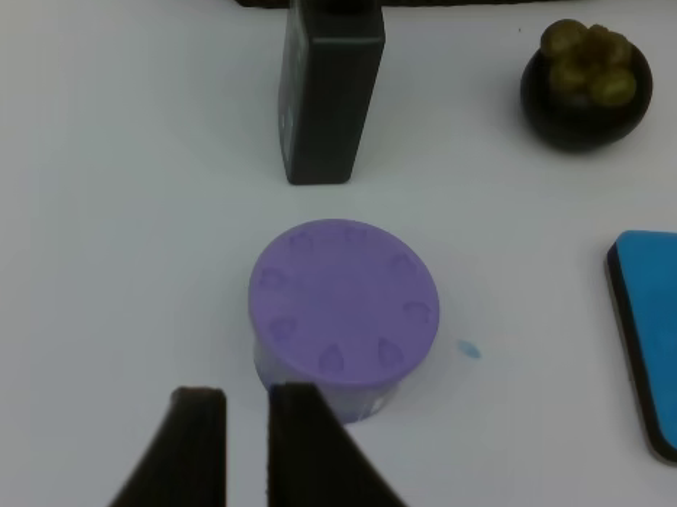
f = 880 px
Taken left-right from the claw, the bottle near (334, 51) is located 0.044 m right.
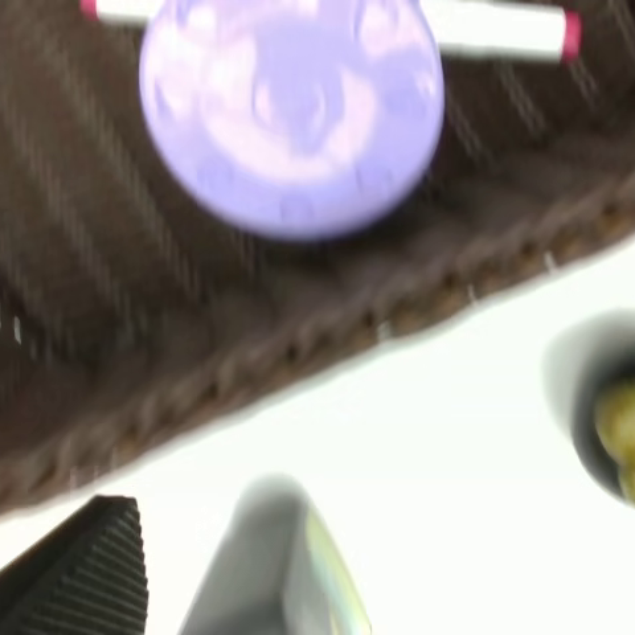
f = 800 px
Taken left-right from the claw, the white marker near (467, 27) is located 0.027 m right.
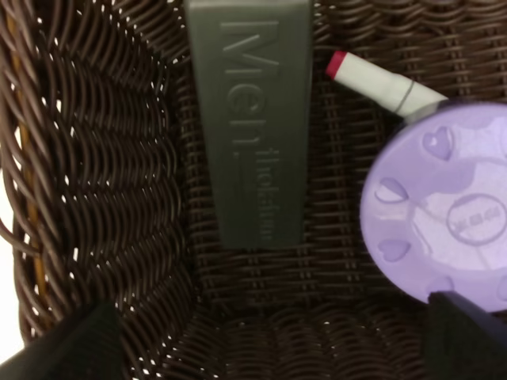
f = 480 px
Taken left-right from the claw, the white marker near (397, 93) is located 0.060 m right.
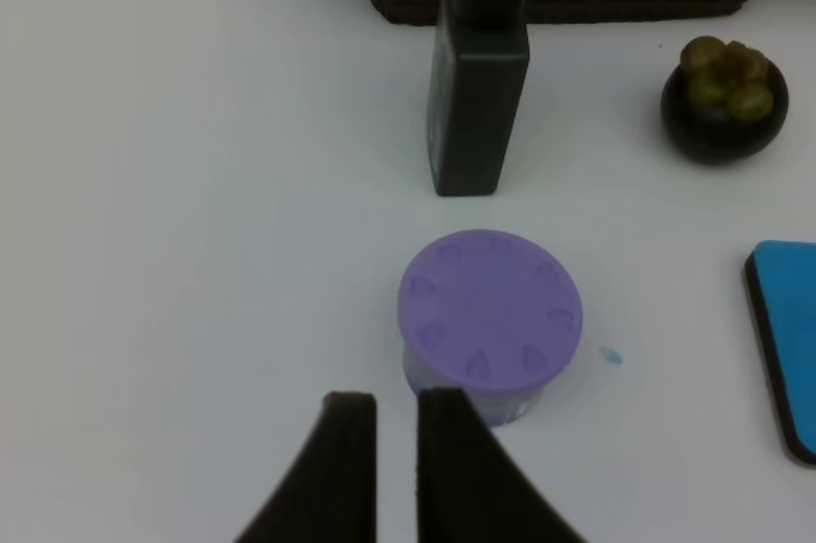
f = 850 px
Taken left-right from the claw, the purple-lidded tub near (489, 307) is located 0.048 m right.
